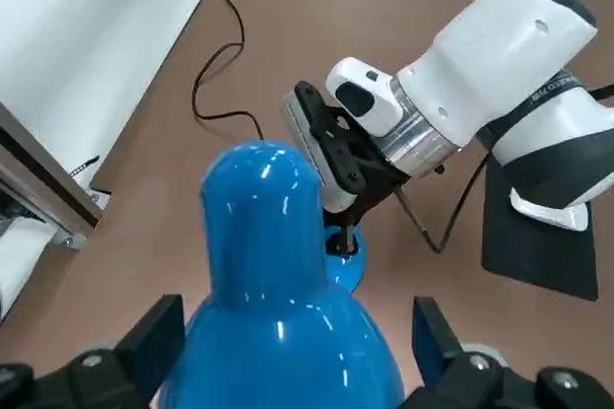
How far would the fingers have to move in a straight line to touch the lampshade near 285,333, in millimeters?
15 mm from the fingertips.
